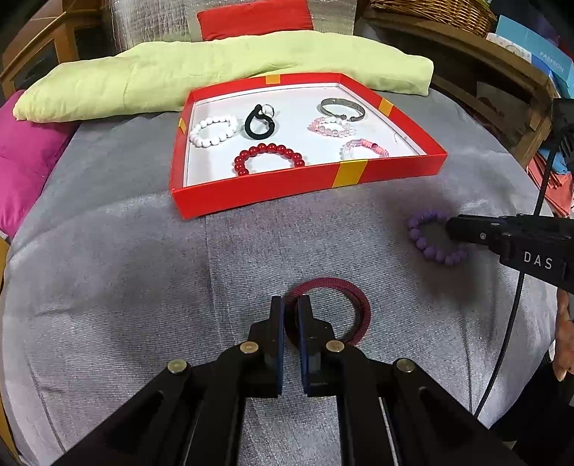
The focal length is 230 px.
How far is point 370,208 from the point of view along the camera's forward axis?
0.175 m

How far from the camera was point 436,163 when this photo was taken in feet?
0.635

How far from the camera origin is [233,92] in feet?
1.036

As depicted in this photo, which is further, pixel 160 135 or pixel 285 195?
pixel 160 135

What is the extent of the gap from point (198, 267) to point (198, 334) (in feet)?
0.152

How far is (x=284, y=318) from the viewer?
0.404 feet

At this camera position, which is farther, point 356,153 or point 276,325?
point 356,153

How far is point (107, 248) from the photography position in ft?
0.500

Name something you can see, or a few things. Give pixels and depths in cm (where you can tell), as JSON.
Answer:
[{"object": "maroon ring", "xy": [333, 308]}, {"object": "grey cloth", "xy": [118, 268], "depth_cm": 14.2}]

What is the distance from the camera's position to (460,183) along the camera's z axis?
0.673 ft

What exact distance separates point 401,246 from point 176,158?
0.198m

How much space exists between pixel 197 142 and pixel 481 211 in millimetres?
315

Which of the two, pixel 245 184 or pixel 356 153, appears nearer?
pixel 245 184

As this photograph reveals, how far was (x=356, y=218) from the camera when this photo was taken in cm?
16.8

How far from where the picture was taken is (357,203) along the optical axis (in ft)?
0.583

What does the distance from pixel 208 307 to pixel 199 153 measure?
0.162m

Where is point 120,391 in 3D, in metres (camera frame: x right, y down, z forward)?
(-0.107, 0.099, 0.089)

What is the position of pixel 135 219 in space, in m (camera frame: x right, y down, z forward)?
(-0.135, -0.013, 0.171)
